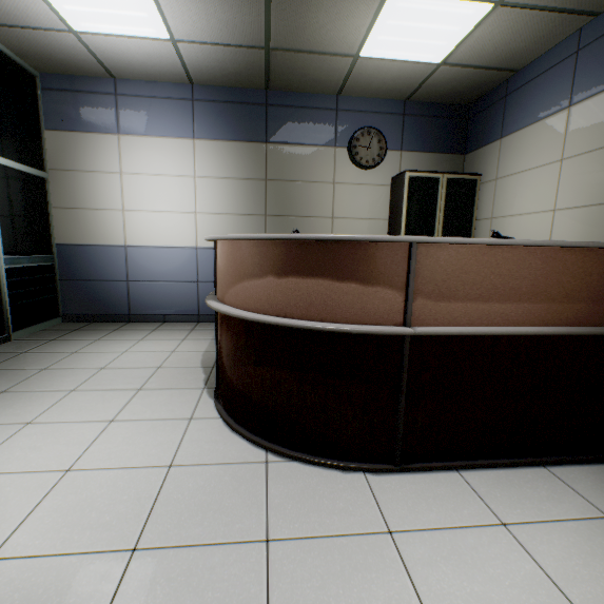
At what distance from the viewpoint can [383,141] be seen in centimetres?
495

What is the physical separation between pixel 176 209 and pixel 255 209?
1123mm

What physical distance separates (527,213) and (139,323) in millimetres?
5280

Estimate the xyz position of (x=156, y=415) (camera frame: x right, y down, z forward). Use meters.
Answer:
(-0.98, 0.77, 2.27)

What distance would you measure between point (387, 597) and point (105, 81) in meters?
5.92

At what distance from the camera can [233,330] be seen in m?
2.05

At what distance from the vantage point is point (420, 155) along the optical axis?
201 inches

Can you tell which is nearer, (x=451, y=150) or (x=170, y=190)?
(x=170, y=190)

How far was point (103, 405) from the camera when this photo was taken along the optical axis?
2.40 m

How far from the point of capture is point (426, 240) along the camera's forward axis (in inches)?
59.1

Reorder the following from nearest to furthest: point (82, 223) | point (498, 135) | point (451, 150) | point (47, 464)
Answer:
point (47, 464), point (498, 135), point (82, 223), point (451, 150)

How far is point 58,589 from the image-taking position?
111 centimetres

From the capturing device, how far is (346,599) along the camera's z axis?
1100 millimetres

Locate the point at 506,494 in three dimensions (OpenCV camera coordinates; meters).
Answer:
(0.98, 0.92, 1.60)

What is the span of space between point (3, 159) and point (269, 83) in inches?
129

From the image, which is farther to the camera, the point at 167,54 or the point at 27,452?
the point at 167,54

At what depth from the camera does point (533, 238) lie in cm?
383

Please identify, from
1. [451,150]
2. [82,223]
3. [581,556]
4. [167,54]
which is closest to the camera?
[581,556]

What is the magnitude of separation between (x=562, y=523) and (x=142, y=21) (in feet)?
16.2

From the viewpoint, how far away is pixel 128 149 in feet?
15.3

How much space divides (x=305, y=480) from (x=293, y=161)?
437 centimetres

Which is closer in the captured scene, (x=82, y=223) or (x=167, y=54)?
(x=167, y=54)

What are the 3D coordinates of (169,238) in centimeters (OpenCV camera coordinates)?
(-192, -91, 490)
